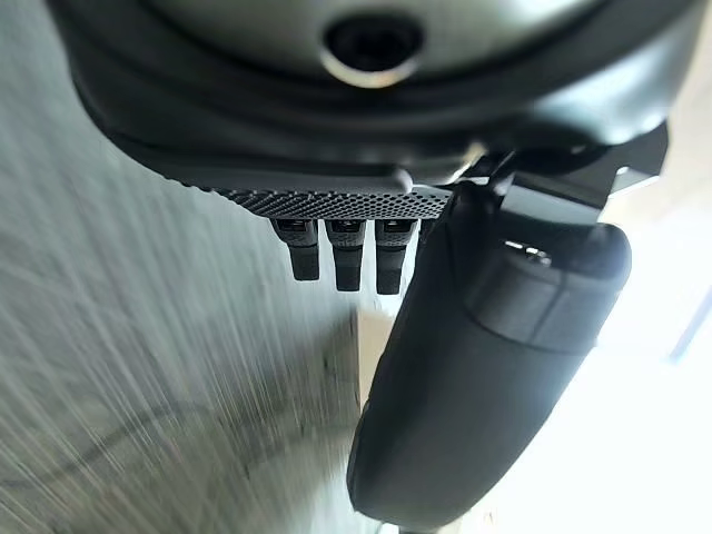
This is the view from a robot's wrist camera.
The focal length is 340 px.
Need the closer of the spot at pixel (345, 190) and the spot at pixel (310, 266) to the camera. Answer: Looking at the spot at pixel (345, 190) and the spot at pixel (310, 266), the camera sits closer to the spot at pixel (345, 190).
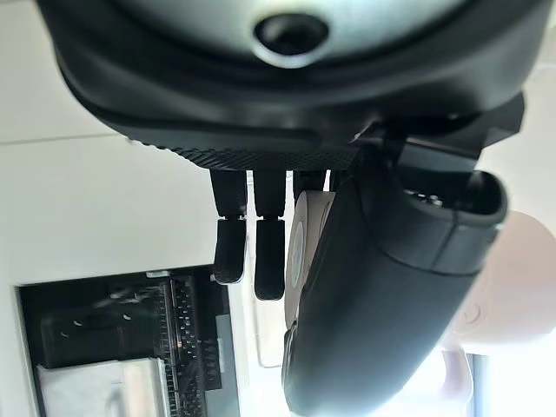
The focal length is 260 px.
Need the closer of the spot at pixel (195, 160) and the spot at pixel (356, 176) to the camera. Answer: Looking at the spot at pixel (195, 160) and the spot at pixel (356, 176), the camera sits closer to the spot at pixel (356, 176).
